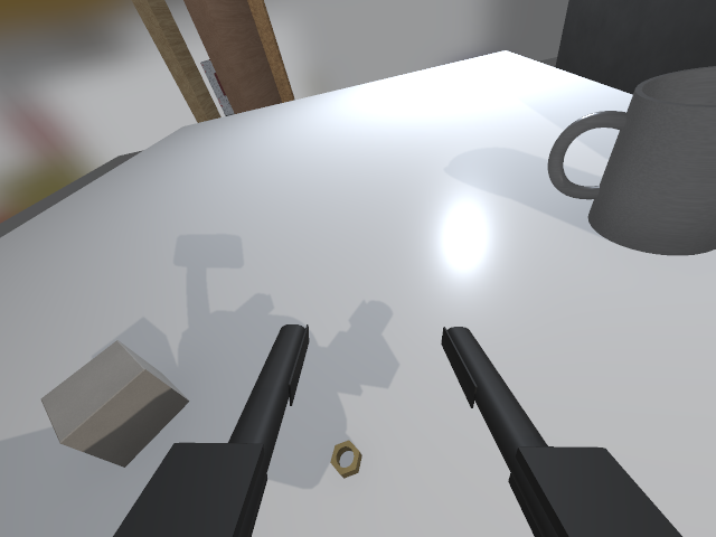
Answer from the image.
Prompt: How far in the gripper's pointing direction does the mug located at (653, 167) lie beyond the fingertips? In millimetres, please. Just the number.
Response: 64

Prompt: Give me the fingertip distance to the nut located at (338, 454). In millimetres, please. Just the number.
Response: 64

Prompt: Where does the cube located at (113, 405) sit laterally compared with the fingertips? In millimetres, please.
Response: 135 left

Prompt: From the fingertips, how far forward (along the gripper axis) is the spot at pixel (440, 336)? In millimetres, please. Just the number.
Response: 41

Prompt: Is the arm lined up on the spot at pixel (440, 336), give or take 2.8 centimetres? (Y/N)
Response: N.

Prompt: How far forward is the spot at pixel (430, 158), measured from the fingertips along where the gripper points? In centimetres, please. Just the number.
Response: 29.1

